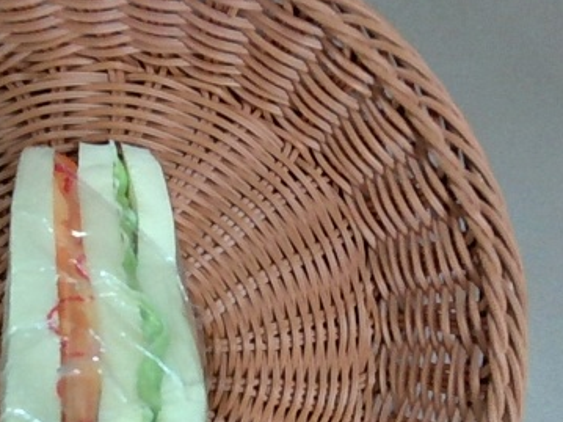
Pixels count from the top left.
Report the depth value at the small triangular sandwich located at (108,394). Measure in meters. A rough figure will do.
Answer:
0.14
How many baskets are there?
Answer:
There is one basket.
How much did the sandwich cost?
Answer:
The photo doesn't show a price, so I can't tell.
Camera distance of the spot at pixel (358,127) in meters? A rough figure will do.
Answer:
0.22
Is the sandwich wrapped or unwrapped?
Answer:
Wrapped in clear plastic
